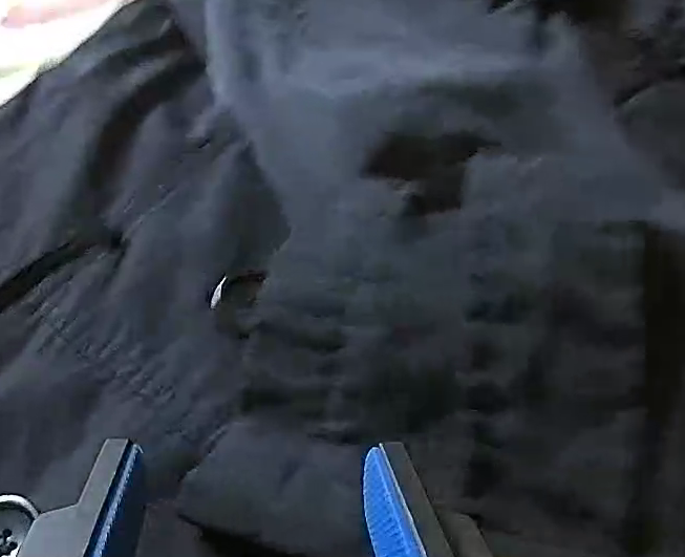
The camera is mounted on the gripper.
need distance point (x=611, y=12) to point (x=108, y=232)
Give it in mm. 276 millimeters
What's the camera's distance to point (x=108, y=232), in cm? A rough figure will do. 18 centimeters
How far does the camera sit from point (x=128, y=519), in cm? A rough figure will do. 9 centimeters
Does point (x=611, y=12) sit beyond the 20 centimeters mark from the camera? yes
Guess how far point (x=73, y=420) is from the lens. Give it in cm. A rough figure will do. 15 centimeters
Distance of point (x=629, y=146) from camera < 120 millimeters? no
